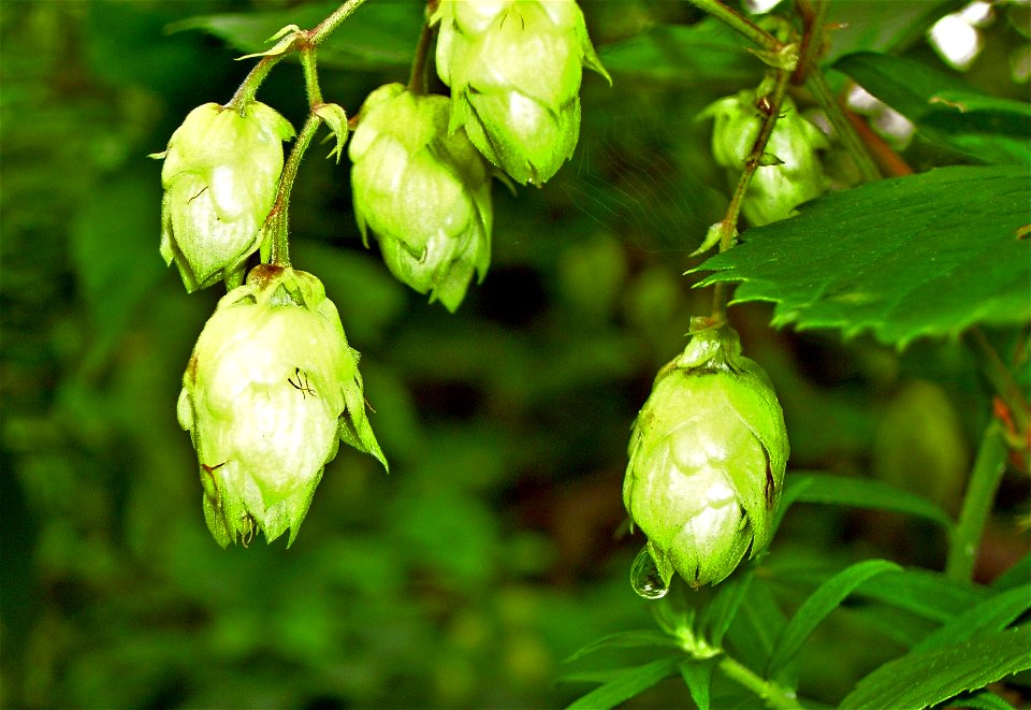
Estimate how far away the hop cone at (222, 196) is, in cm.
43.8
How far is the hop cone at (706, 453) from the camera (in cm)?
43.6
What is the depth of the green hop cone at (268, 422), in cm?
43.2
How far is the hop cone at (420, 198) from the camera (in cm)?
45.9
